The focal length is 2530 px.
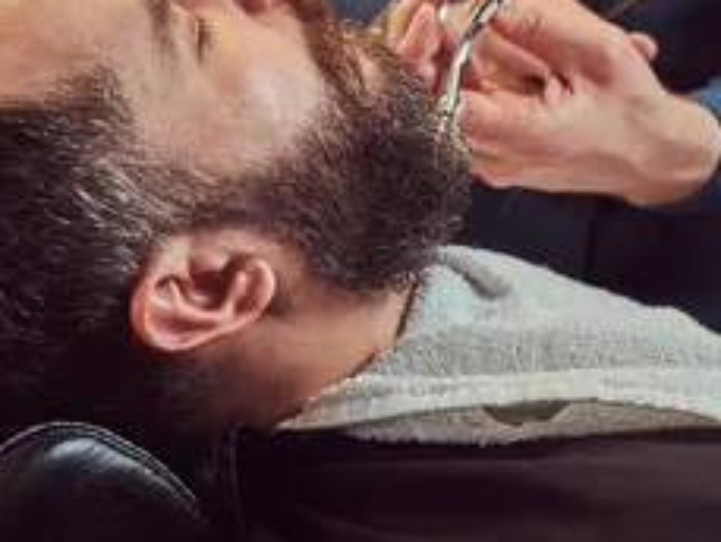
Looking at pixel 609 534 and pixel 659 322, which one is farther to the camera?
pixel 659 322

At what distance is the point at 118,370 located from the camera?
1362 mm

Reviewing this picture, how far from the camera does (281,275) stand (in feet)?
4.61

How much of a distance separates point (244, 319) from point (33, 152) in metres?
0.15

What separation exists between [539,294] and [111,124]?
357 millimetres

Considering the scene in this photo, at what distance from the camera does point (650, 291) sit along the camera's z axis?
78.8 inches

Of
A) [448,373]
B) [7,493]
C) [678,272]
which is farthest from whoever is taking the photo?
[678,272]

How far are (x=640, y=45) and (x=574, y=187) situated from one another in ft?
0.42

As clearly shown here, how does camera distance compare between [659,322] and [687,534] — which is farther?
[659,322]

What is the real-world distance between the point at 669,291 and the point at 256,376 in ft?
2.14

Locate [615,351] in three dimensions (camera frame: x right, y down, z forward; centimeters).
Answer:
(14, 4, 141)

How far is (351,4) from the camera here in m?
1.80

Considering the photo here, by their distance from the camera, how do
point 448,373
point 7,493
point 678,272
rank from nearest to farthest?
point 7,493 < point 448,373 < point 678,272

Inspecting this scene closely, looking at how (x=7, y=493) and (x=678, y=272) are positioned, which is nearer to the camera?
(x=7, y=493)

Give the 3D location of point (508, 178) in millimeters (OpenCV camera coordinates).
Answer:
(98, -61, 1668)

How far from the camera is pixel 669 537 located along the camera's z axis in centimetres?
125

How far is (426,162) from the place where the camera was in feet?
4.81

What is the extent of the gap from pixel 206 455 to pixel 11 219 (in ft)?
0.55

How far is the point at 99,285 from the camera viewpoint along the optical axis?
4.36 ft

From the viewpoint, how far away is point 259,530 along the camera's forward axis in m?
1.32

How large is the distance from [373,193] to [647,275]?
605 millimetres

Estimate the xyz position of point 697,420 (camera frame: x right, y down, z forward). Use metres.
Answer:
(0.18, 0.08, 1.36)

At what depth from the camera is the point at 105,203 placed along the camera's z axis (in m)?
1.31
